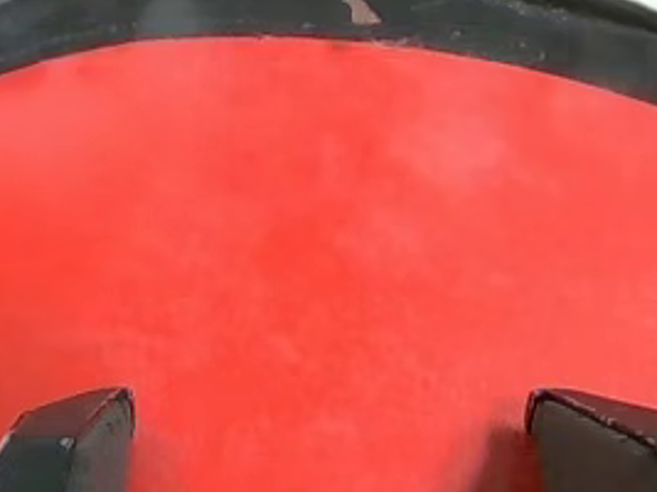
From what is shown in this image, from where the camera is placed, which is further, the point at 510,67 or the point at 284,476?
the point at 510,67

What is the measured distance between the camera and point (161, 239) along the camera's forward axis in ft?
0.416

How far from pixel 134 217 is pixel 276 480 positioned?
0.140 feet

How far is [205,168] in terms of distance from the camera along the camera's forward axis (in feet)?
0.443

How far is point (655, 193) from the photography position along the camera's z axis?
0.137 meters

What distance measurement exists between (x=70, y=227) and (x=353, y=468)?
0.050 metres

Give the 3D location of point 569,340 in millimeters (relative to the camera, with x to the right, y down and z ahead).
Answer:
(29, 12, 121)

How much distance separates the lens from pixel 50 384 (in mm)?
111

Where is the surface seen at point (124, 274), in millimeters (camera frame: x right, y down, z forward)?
(-26, 4, 123)

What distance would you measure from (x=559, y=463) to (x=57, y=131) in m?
0.082

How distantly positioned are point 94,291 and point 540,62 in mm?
76

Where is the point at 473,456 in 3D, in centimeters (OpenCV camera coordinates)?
(1.6, 2.4, 11.0)

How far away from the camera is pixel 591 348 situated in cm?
12.0

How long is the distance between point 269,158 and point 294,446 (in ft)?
0.147

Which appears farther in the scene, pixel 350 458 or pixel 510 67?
pixel 510 67

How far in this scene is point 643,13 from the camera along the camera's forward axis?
0.156 meters

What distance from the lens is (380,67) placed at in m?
0.150

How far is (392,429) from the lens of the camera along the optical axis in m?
0.111

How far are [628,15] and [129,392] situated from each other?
0.098m

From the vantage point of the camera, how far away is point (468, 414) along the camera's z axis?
11.3 centimetres
